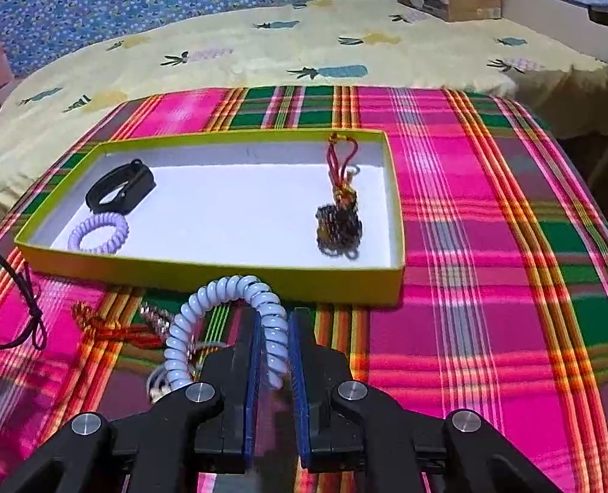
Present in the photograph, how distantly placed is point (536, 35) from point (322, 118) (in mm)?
1194

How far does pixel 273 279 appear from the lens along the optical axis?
0.199 m

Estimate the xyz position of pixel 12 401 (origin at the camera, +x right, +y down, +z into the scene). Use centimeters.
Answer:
(-17.8, 10.2, 16.1)

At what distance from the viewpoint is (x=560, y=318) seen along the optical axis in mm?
190

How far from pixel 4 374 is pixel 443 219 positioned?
12.98 inches

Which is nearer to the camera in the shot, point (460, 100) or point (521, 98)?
point (460, 100)

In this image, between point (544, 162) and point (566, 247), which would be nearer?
point (566, 247)

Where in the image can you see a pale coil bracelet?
(211, 299)

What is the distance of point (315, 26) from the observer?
3.432 feet

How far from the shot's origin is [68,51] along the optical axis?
3.644 feet

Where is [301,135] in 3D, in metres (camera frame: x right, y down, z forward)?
(-0.001, -0.093, 0.301)

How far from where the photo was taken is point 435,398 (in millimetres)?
167

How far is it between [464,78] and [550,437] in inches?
27.90

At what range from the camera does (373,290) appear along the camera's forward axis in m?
0.199

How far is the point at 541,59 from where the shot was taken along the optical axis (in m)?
0.780

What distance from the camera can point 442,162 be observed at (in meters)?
0.311

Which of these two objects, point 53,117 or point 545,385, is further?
point 53,117

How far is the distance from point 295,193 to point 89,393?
20.6cm

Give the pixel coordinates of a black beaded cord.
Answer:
(4, 305)
